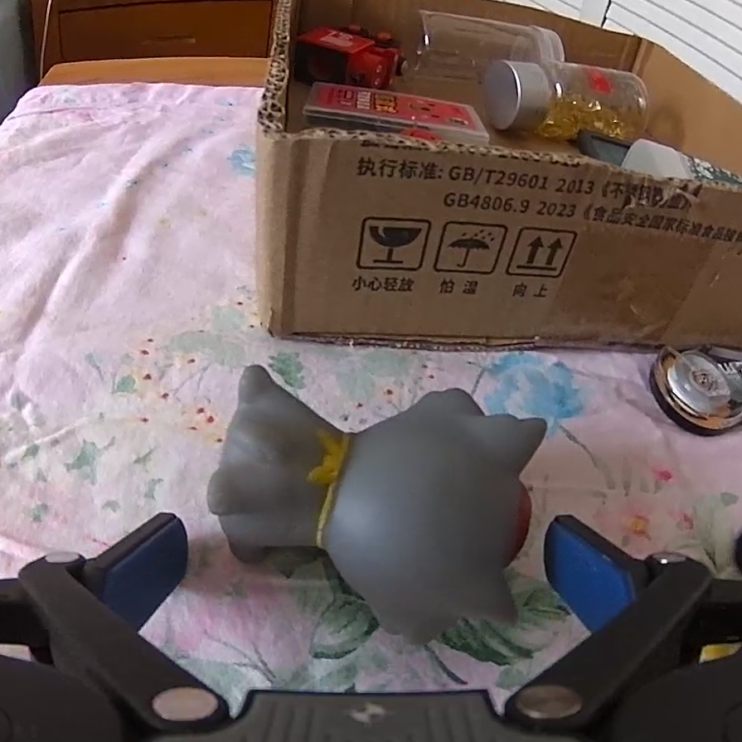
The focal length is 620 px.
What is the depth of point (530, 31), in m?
0.324
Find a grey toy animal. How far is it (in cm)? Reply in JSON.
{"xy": [417, 506], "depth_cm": 12.1}
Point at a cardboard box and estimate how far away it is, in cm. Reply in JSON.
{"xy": [514, 240], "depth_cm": 18.2}
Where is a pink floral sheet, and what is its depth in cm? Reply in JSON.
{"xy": [35, 390], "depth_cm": 17.8}
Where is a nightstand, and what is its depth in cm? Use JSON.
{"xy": [168, 0], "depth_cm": 86.0}
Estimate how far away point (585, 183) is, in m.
0.168
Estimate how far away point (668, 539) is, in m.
0.173
